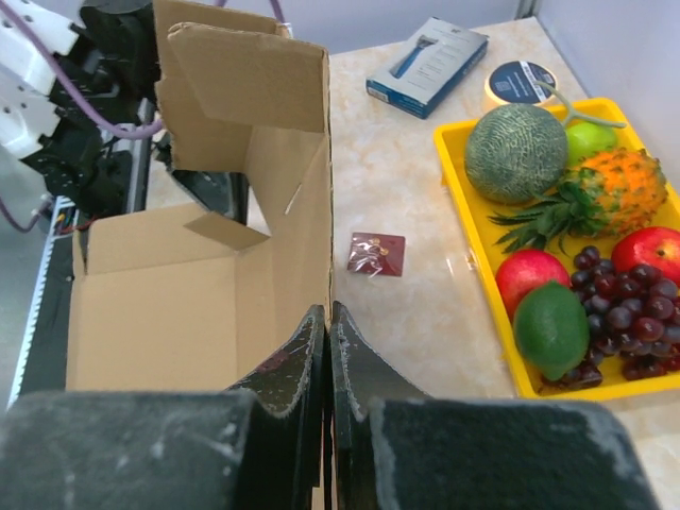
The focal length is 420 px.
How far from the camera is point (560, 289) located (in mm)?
390

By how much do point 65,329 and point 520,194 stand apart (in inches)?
23.44

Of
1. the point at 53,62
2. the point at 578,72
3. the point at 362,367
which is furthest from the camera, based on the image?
the point at 578,72

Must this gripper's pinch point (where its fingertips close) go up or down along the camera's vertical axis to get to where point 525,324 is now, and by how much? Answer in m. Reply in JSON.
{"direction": "down", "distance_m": 0.042}

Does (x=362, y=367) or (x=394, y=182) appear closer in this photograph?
(x=362, y=367)

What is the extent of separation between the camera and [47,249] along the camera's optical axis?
0.601 m

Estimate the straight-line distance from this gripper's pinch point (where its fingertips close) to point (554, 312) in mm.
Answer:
302

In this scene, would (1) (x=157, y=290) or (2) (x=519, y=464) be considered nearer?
(2) (x=519, y=464)

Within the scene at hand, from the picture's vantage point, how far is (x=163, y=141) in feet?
1.223

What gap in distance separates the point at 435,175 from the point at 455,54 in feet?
0.750

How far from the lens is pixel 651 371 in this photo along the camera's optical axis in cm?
41.1

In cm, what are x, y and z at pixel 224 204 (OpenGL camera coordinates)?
(-10.1, 4.8, -36.6)

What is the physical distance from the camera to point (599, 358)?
1.322 feet

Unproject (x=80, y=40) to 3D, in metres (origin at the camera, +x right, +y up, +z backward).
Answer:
(-0.251, 0.210, -0.397)

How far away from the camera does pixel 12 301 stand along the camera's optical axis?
0.567m

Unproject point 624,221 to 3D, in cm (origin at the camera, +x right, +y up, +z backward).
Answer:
(31.5, 4.1, -45.6)

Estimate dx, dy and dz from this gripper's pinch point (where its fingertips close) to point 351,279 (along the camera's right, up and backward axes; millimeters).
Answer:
(18, -7, -385)

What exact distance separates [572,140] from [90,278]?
60.8 centimetres

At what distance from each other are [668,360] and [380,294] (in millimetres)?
306

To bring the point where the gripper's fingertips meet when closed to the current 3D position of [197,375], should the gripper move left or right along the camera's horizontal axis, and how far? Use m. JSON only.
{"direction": "left", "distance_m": 0.132}

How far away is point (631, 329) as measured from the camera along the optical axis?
37.3 centimetres

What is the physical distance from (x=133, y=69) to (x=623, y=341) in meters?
0.514

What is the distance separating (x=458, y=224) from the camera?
55.7 centimetres

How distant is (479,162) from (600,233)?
0.159 meters

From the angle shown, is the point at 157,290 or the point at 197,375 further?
the point at 157,290

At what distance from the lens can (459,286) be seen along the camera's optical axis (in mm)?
515

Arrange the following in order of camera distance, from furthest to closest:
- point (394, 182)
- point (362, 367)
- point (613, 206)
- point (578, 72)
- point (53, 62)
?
point (578, 72)
point (394, 182)
point (613, 206)
point (53, 62)
point (362, 367)
